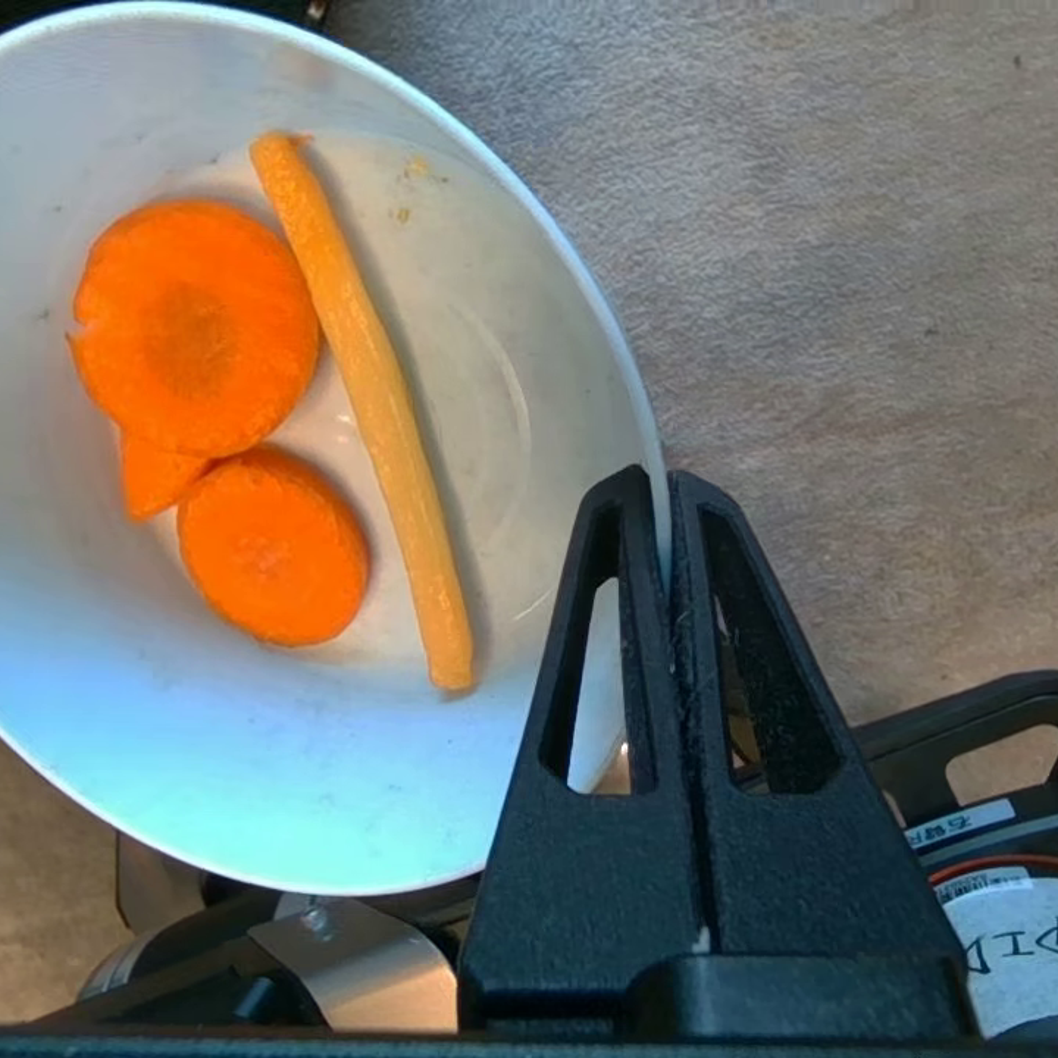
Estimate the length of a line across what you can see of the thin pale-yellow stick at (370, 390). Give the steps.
Real size ≈ 9.5 cm
Endpoints: (283, 134), (472, 686)
Size in pixels = √((472 - 283)² + (686 - 134)²) = 583 px
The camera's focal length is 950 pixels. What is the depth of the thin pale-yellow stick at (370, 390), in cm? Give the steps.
Depth = focal length × real size / size in pixels = 950 × 9.5 / 583 = 15.5 cm
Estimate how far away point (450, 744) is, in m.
0.166
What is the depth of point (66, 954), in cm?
100.1
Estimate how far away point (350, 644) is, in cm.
17.4
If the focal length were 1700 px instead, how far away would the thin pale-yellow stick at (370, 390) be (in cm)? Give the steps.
Depth = focal length × real size / size in pixels = 1700 × 9.5 / 583 = 27.7 cm
